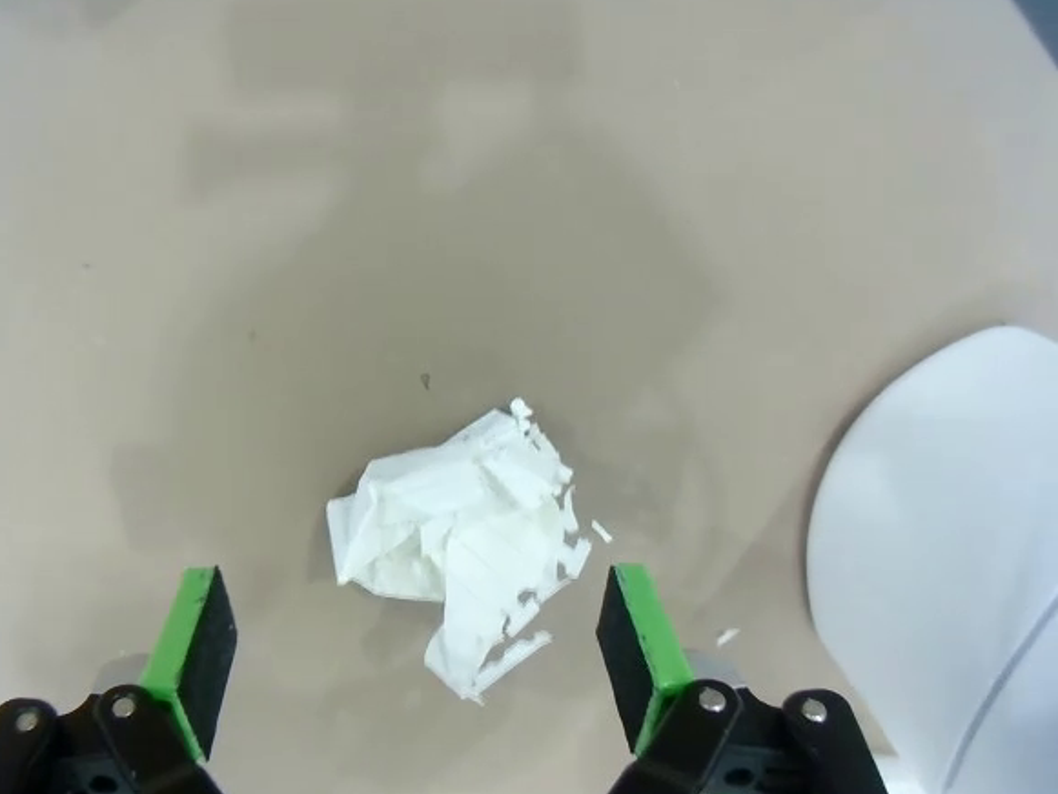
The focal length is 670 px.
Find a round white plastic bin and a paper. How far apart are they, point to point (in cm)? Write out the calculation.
Round white plastic bin: at (935, 518), depth ≈ 14.0 cm
Paper: at (461, 523), depth ≈ 16.1 cm
Offset in the image plane ≈ 12.0 cm
Depth offset = 16.1 - 14.0 = 2.1 cm
Distance = √(offset in the image plane² + depth offset²) = √(12.0² + 2.1²) = 12.2 cm
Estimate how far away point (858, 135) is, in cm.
14.6
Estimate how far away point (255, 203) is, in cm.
13.8
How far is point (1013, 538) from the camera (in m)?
0.12
